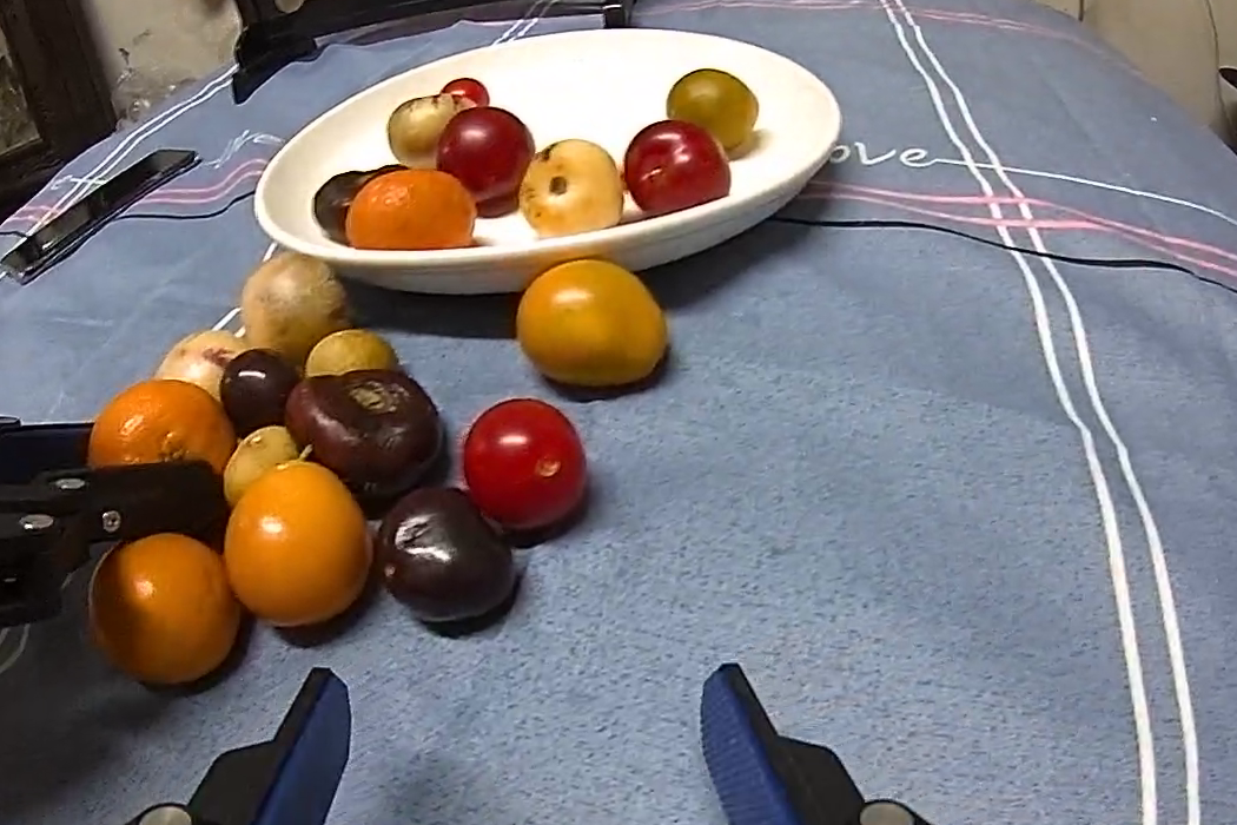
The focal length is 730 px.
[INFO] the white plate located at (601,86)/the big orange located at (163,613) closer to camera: the big orange
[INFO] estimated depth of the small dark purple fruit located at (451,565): 151 millimeters
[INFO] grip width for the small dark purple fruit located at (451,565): 32 millimeters
